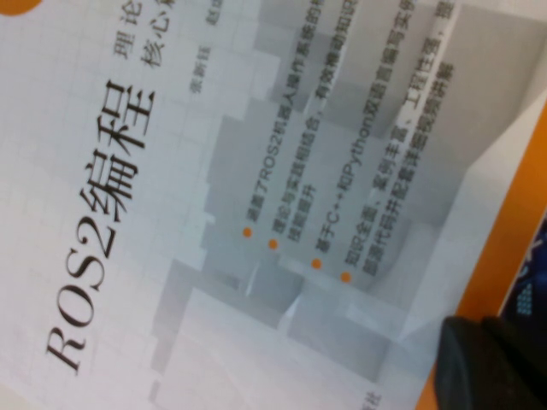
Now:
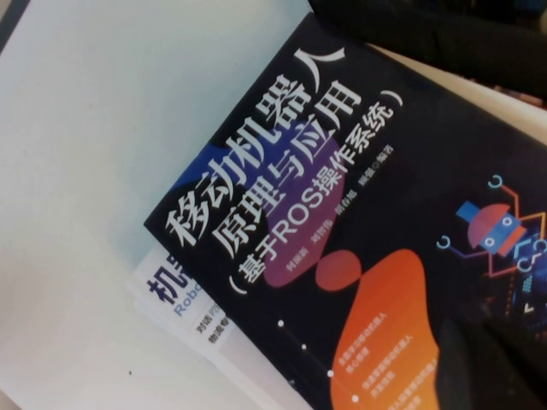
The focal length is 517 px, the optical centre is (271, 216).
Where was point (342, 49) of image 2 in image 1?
out of view
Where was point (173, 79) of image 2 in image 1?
out of view
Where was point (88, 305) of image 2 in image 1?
out of view
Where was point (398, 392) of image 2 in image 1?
out of view
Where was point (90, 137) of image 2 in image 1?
out of view
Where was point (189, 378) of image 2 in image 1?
out of view
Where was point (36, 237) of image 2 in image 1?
out of view
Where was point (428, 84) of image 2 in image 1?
out of view
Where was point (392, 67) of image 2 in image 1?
out of view
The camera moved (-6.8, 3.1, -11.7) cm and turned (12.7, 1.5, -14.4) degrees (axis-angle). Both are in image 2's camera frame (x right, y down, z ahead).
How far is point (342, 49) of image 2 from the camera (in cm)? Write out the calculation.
Same point in image 1: out of view, so can't triangulate
Depth by eye ~ 31.5 cm
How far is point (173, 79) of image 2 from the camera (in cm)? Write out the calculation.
Same point in image 1: out of view, so can't triangulate
Depth by eye ~ 44.8 cm
